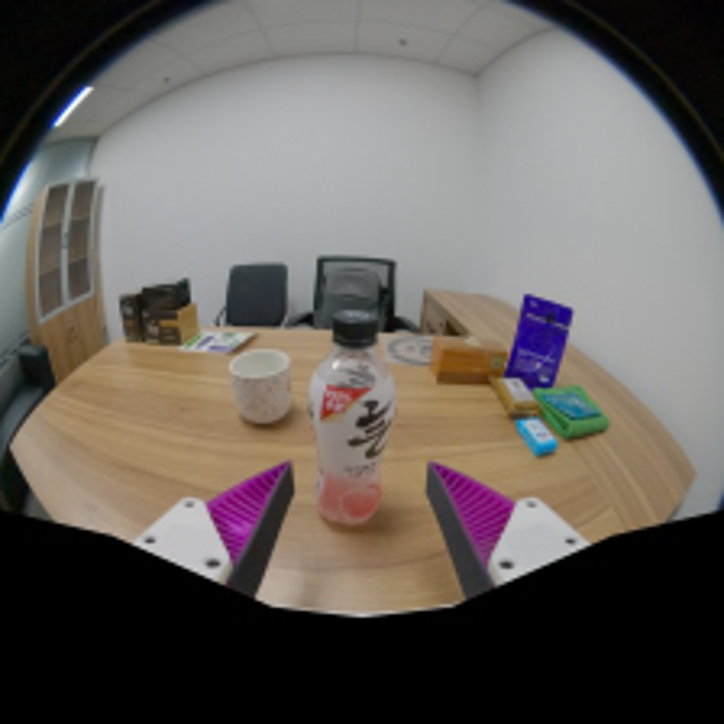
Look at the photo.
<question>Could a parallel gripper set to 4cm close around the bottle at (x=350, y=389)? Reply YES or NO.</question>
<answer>NO</answer>
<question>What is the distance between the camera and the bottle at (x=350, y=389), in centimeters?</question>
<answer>Depth: 18.4cm.</answer>
